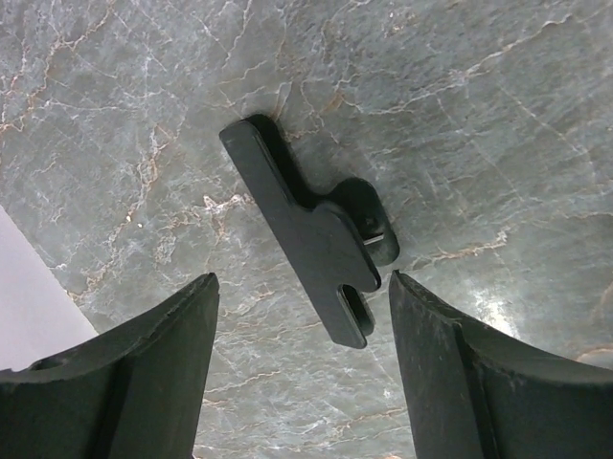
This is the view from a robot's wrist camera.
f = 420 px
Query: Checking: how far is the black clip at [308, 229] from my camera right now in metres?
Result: 0.150
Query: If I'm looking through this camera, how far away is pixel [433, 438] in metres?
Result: 0.098
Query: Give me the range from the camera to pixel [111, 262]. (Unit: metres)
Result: 0.211
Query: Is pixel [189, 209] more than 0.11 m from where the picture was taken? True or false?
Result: true
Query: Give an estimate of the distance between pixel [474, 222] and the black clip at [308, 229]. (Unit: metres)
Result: 0.057
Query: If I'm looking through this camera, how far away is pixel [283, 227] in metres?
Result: 0.155
